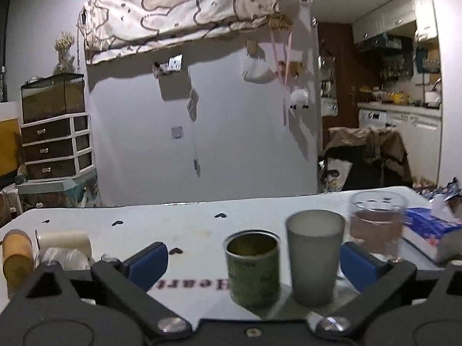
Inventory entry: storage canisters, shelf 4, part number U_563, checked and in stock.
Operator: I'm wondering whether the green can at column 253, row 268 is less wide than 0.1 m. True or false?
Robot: true
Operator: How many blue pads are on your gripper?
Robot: There are two blue pads on my gripper.
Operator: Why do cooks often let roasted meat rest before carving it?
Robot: Resting lets the juices settle back through the meat, so less runs out when it is cut.
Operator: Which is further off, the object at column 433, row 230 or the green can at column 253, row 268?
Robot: the object at column 433, row 230
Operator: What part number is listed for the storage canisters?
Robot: The storage canisters are listed under part number U_563.
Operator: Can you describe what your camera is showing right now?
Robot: My gripper, with blue pads on its fingers, is in front of a white table holding a green can, a grey cup, a clear container and other items, with a white wall and a kitchen area behind.
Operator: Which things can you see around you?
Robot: I can see a green can, a grey cup, a clear container, some cylindrical items, a white table, a set of drawers and kitchen cabinets.
